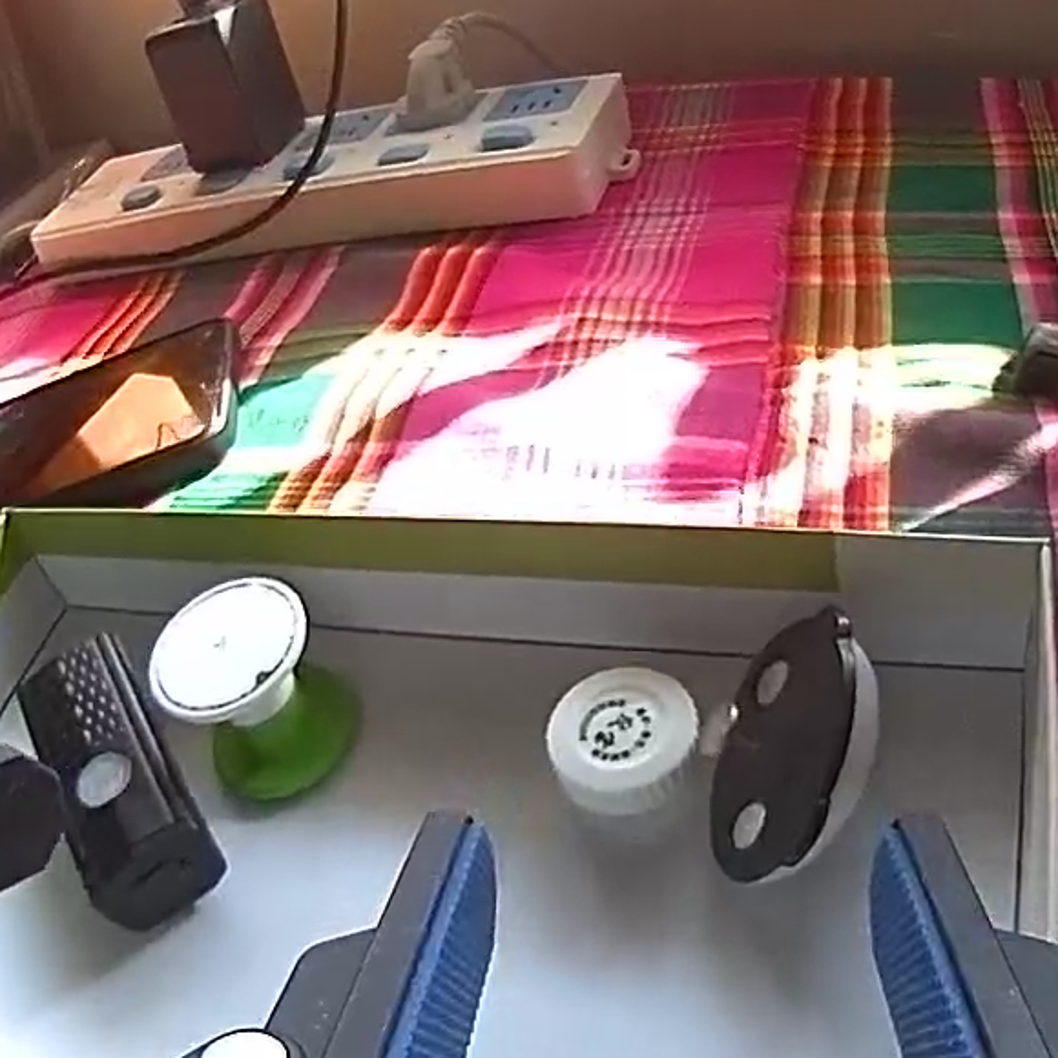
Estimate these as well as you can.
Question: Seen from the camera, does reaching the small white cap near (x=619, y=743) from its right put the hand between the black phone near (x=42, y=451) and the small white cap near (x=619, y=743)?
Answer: No

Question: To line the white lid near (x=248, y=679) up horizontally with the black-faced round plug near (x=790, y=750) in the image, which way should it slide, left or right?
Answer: Right

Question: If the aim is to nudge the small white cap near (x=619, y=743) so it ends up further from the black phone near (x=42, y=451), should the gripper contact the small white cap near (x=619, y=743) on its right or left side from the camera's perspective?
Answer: Left

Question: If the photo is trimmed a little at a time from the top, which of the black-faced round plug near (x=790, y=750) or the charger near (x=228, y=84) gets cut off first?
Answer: The charger

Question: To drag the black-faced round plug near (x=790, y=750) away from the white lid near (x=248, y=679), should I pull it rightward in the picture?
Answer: Yes

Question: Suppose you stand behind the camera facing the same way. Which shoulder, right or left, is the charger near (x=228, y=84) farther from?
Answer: Right

